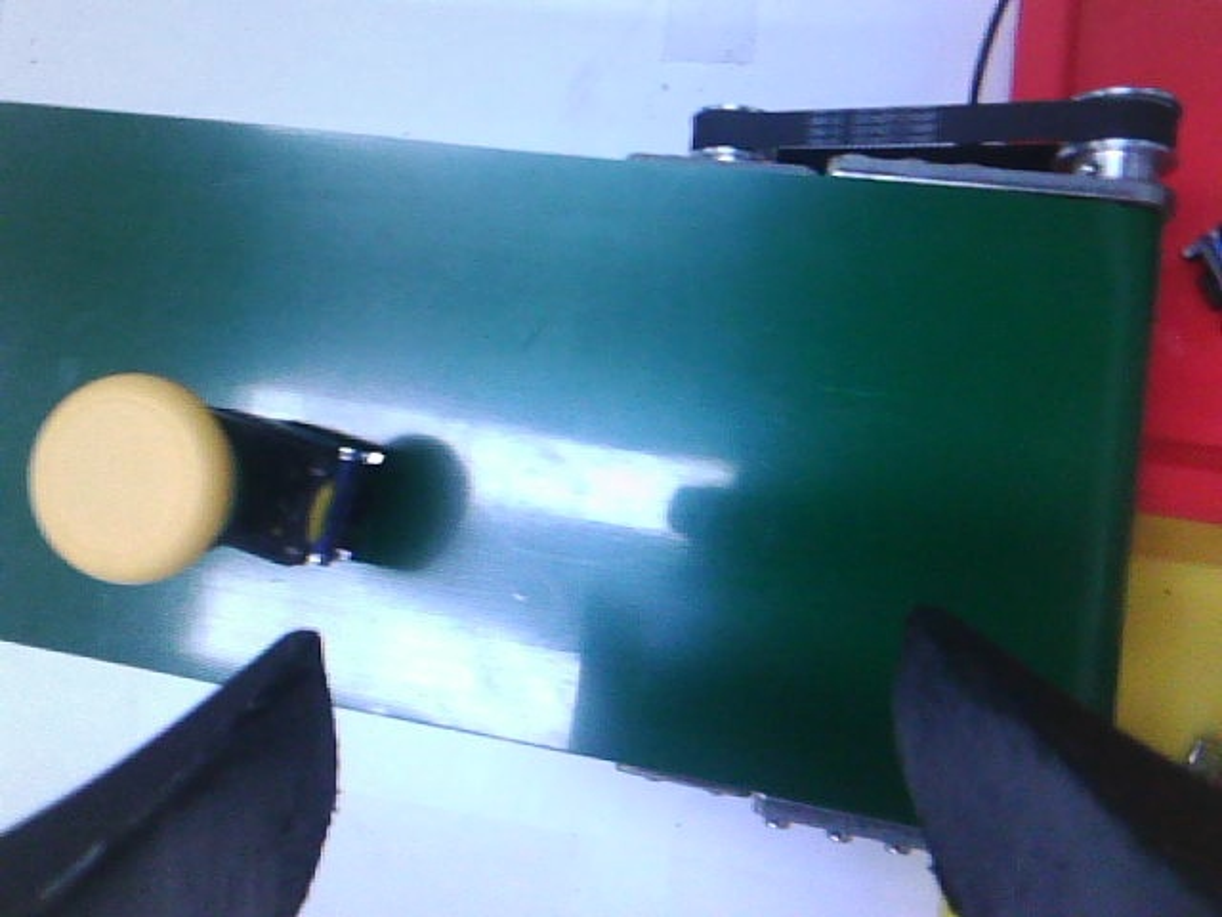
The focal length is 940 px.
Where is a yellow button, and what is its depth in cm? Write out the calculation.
Position in the image: (134, 472)
Edge pixels: (38, 525), (223, 432)
Size in the image = sqrt((223 - 38)^2 + (525 - 432)^2) = 207 px
True size: about 3.6 cm
Distance = focal length * true size / size in the image = 940 * 3.6 / 207 = 16.3 cm
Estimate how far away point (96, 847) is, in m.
0.07
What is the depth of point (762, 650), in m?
0.22
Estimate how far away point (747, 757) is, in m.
0.22
